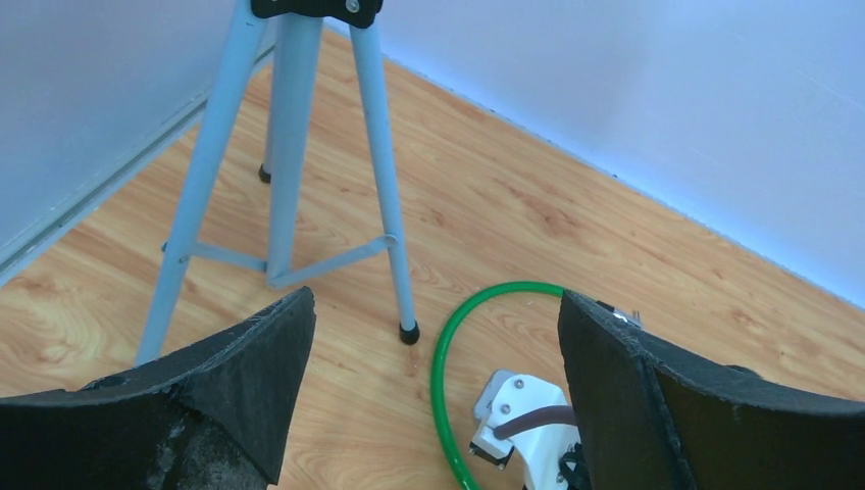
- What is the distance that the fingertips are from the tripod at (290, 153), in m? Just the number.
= 0.166
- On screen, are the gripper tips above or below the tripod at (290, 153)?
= below
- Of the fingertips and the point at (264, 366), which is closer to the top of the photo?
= the fingertips
